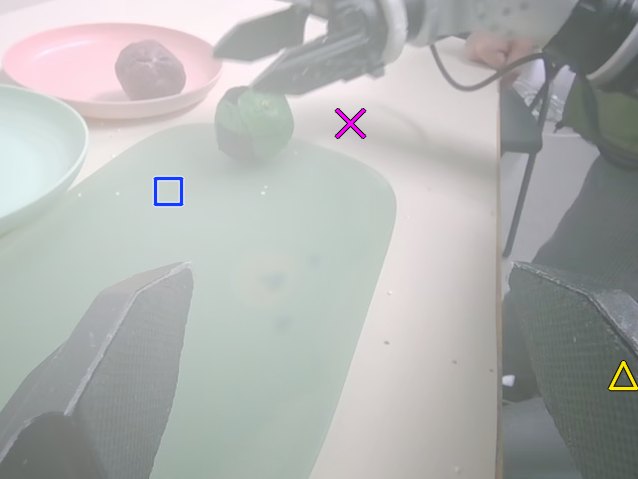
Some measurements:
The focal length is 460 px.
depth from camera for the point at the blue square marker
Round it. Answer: 0.31 meters
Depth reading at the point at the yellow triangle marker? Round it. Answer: 0.06 meters
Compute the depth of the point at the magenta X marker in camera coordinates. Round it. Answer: 0.42 meters
